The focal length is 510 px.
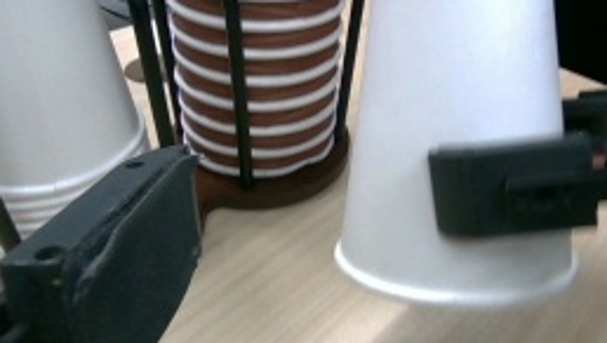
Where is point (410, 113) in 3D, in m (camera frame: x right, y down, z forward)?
(0.028, -0.015, 0.132)

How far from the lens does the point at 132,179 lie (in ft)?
0.280

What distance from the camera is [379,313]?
22.9 cm

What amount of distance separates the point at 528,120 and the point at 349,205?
0.190ft

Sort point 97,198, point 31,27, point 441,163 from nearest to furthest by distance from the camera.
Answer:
point 97,198
point 441,163
point 31,27

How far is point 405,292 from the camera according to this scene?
13.9 cm

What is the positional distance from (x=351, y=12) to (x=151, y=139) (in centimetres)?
14.7

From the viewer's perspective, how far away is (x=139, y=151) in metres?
0.232

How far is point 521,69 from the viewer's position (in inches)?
4.95

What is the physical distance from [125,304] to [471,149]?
0.081m

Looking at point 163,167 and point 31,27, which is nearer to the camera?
point 163,167

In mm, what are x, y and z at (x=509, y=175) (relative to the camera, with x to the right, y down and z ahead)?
(49, 1, 117)

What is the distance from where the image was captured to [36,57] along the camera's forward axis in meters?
0.182

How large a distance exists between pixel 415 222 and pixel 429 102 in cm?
3.2

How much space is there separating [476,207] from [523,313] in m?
0.134

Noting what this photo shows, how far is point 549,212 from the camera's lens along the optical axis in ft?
0.382

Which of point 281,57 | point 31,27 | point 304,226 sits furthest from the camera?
point 304,226

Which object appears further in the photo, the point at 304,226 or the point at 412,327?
the point at 304,226

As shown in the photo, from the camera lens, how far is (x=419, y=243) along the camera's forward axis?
0.445ft

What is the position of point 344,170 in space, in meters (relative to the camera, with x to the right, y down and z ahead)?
(0.025, -0.001, 0.304)

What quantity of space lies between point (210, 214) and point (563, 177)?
0.198 meters

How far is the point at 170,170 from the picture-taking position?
9.0cm

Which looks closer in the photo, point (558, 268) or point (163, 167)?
point (163, 167)
